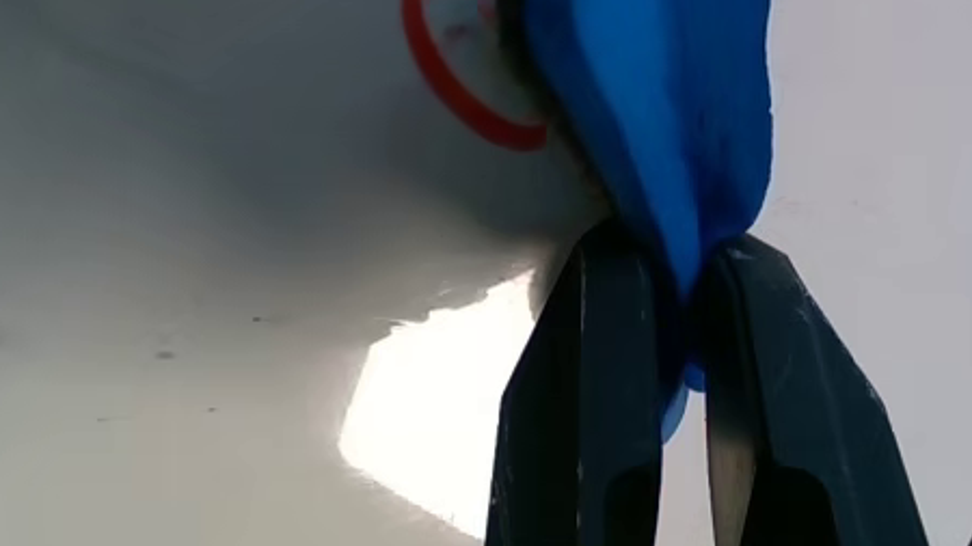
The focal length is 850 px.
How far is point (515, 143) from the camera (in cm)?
13.0
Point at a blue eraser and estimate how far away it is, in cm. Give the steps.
Pixel: (670, 61)
Endpoints: (579, 148), (767, 29)
Span in pixels = sqrt((767 - 579)**2 + (148 - 29)**2) = 222 px
Actual span ~ 3.0 cm
Depth = focal length * actual span / span in pixels = 850 * 3.0 / 222 = 11.5 cm
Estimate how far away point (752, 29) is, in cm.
11.2
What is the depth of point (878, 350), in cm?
18.2
